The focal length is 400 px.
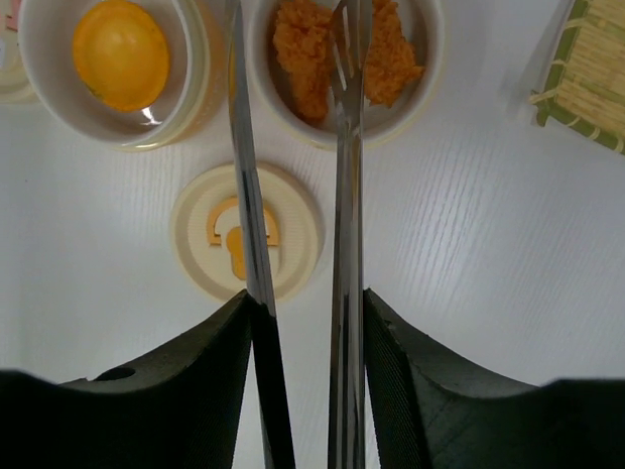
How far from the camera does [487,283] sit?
0.300 meters

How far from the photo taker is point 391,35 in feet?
0.722

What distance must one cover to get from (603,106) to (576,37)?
0.046 m

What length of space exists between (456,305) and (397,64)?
7.34 inches

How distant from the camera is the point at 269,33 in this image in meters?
0.229

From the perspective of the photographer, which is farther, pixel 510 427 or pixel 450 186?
pixel 450 186

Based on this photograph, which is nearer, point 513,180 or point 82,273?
point 513,180

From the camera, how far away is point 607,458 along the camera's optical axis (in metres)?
0.030

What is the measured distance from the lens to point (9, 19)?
0.894 ft

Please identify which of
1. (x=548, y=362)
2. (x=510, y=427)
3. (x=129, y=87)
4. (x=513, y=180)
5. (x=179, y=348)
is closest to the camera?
(x=510, y=427)

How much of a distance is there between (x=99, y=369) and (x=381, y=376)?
0.364 metres

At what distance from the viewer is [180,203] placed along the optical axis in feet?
0.970

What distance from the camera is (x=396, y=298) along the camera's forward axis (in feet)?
1.027

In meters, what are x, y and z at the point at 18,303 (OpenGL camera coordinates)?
(-0.270, -0.063, -0.360)

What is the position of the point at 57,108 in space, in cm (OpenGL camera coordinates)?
(-16.0, 7.9, -24.7)

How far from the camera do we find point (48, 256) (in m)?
0.341

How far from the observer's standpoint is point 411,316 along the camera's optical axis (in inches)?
12.43

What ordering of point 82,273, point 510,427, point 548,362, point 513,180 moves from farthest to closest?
point 82,273, point 548,362, point 513,180, point 510,427

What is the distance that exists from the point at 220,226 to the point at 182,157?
6.1 cm

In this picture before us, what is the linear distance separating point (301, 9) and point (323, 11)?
12mm

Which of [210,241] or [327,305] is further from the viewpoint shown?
[327,305]

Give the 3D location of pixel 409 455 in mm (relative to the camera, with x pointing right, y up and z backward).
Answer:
(17, -39, -68)

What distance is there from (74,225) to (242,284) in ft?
0.505
